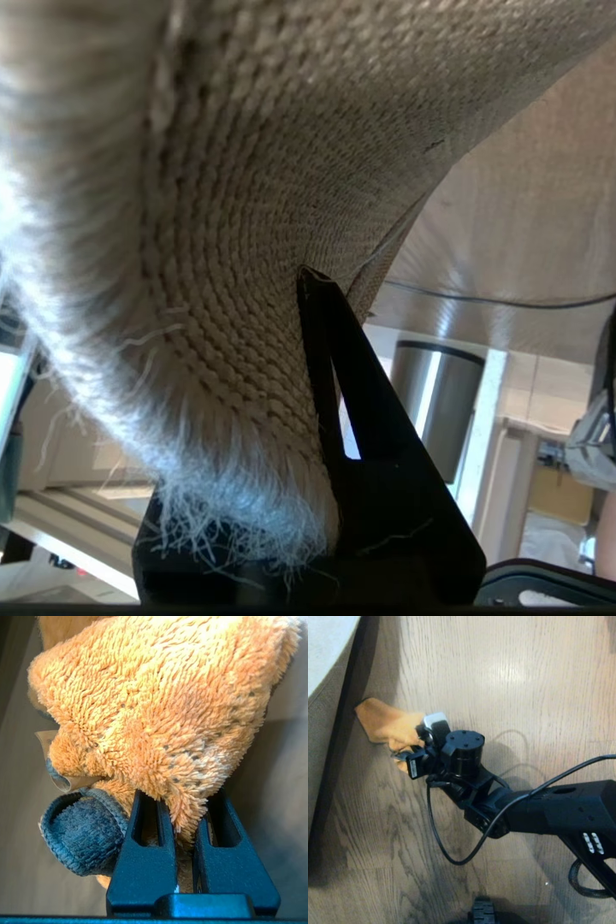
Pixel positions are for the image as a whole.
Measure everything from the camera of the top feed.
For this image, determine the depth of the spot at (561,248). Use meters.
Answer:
about 0.710 m
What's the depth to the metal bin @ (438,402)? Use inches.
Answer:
about 57.4 in
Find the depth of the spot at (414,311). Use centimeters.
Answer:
about 119.1 cm
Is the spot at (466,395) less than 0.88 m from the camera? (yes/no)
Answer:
no
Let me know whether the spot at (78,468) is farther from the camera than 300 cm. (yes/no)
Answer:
no
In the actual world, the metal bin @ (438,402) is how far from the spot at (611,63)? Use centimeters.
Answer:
about 114.0 cm
